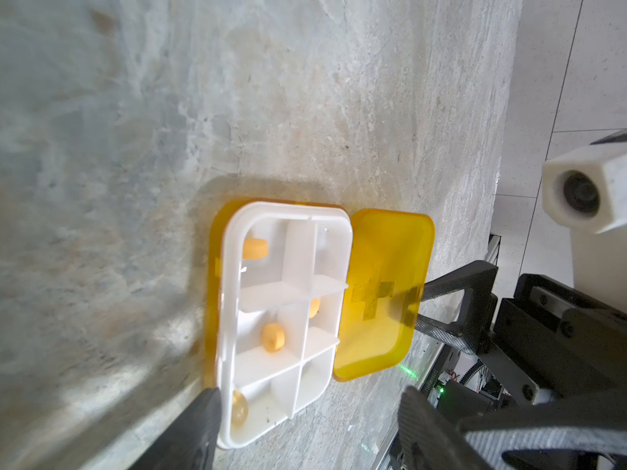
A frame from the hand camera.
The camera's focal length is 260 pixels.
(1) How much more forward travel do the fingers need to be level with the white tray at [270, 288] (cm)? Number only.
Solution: 2.5
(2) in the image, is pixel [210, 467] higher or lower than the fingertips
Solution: lower
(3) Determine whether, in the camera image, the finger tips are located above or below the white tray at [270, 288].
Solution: below
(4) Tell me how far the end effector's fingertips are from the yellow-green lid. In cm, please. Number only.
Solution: 7.6
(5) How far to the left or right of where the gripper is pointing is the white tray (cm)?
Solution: 1.6 to the left
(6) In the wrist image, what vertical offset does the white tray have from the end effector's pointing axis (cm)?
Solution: 2.6 up
